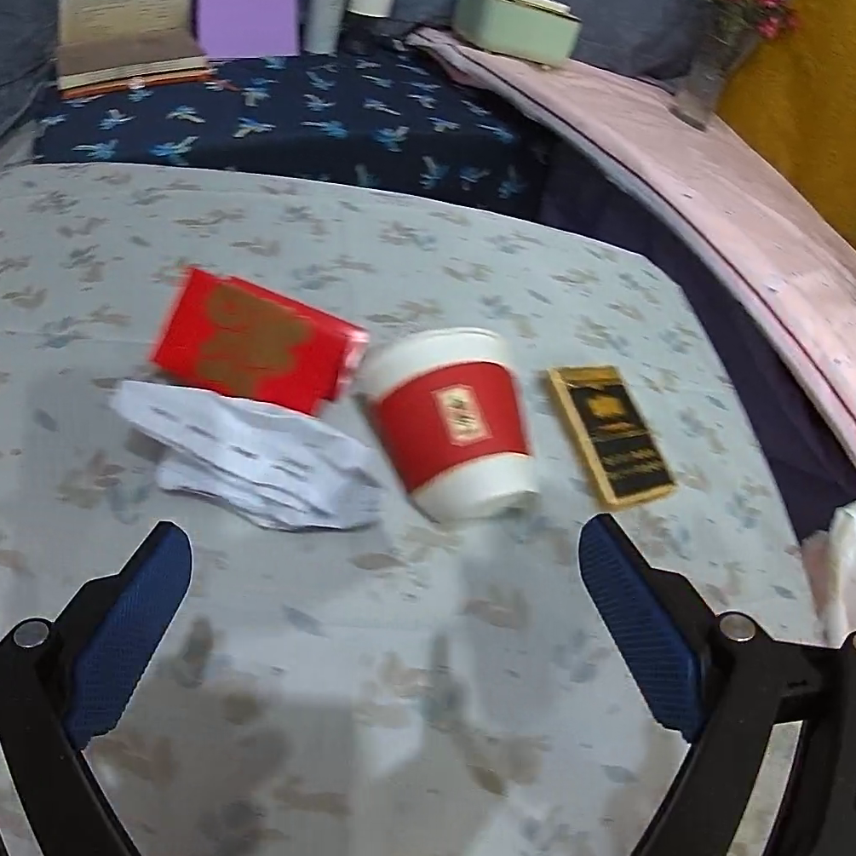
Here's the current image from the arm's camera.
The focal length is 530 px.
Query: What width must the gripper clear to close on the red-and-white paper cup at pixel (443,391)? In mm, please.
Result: Probably around 68 mm.
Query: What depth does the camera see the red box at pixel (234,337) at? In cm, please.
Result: Roughly 24.5 cm.
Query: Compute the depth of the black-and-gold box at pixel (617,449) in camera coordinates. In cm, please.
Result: I'd say 27.5 cm.
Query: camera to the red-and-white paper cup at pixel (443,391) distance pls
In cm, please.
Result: Depth: 23.9 cm.
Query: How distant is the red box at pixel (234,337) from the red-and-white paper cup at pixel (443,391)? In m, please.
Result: Close to 0.102 m.
